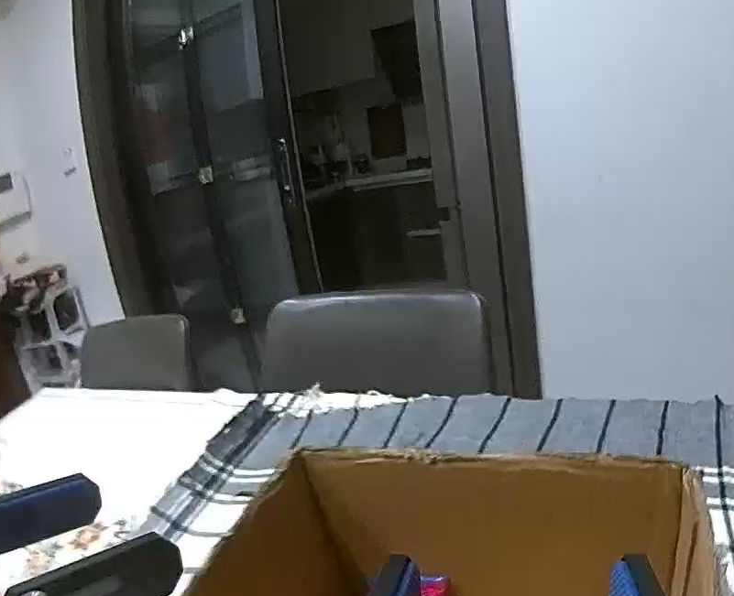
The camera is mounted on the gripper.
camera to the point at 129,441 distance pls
about 0.78 metres
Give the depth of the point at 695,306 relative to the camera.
about 1.20 metres
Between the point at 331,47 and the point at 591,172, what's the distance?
about 2.93 metres
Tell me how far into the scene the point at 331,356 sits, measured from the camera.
about 0.81 metres
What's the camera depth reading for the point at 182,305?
about 2.13 metres
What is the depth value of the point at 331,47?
about 3.64 metres
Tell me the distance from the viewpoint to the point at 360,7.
about 3.46 metres
